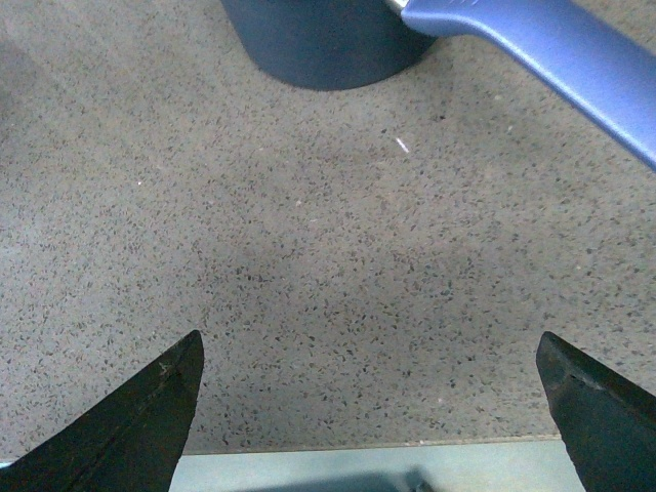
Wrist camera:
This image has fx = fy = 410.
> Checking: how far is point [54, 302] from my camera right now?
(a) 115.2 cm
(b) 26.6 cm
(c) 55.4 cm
(b)
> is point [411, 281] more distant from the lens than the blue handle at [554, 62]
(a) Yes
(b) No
(a)
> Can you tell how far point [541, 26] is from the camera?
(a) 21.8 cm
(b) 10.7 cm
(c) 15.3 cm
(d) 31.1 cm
(c)
